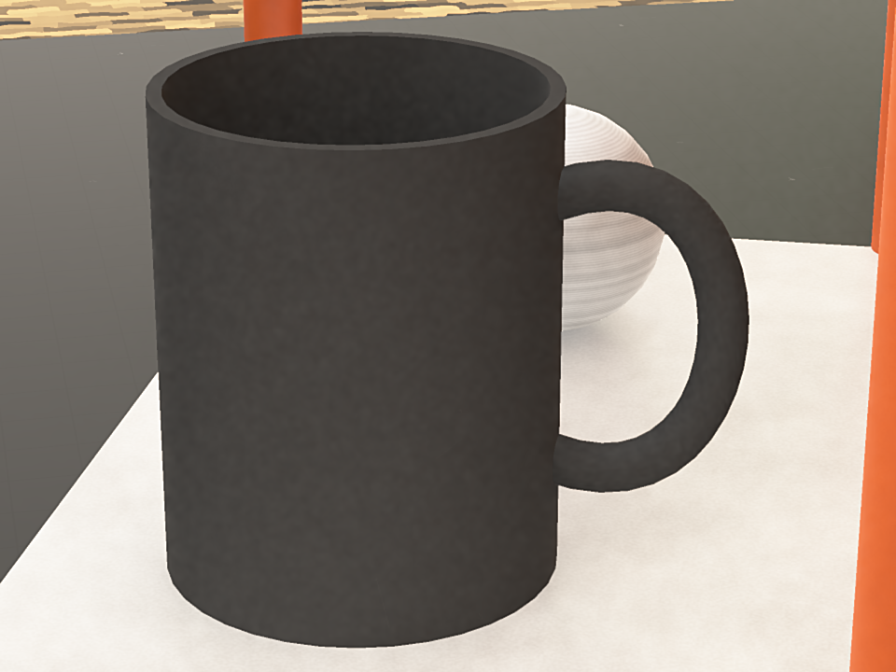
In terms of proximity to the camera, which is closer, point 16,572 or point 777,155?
point 16,572

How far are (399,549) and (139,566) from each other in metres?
0.067

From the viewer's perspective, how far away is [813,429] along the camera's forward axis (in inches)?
22.44

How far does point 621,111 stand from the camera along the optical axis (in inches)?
32.56

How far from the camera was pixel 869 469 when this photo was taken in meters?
0.215

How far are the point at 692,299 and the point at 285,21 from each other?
0.453 ft

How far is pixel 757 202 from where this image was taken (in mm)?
741

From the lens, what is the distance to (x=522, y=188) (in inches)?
17.95

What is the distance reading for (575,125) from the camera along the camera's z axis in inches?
23.73

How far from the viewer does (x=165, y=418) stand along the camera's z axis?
0.485m

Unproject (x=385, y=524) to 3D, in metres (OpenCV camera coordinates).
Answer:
(-0.012, 0.035, 0.466)

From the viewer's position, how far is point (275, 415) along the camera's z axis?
1.508ft

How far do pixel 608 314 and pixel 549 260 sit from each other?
0.145 m

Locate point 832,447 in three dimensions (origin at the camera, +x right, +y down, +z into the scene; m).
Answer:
(0.087, 0.025, 0.561)

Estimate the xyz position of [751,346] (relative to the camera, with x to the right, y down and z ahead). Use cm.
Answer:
(7.6, 0.3, 61.7)

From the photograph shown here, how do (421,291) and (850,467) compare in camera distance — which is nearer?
(421,291)

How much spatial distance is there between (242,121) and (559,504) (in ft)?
0.351

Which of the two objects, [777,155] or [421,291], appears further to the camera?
[777,155]

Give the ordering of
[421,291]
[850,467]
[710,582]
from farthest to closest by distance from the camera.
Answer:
[850,467]
[710,582]
[421,291]

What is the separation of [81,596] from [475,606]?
0.080 meters

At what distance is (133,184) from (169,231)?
11.66 inches

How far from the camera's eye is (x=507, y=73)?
497mm

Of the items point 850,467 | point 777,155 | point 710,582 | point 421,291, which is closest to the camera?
point 421,291
